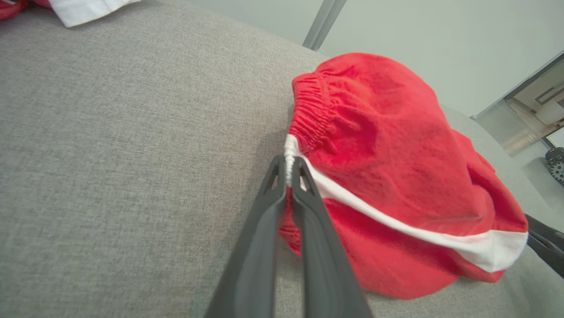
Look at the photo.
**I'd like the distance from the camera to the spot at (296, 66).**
270 millimetres

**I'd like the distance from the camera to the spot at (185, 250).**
109 millimetres

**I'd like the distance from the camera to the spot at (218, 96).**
178 millimetres

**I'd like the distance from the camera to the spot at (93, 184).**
108 millimetres

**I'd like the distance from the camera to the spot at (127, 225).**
105 millimetres

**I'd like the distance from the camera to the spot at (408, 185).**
116 millimetres

